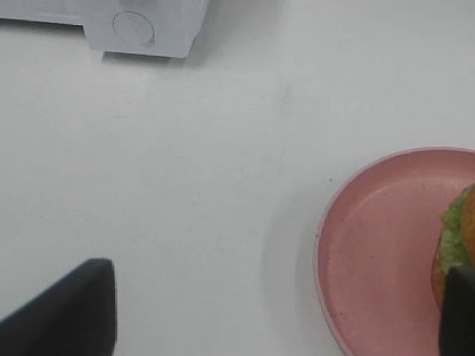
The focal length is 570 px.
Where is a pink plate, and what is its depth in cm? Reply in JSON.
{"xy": [379, 231], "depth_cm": 40.2}
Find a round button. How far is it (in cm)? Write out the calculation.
Pixel: (131, 26)
Opposite edges: (113, 28), (153, 28)
Size in pixels = 153 - 113 = 40 px
Real size ≈ 3.4 cm
Distance = focal length × real size / size in pixels = 570 × 3.4 / 40 = 48.5 cm
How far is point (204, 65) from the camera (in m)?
0.52
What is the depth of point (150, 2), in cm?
46.5
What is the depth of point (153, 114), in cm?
47.9
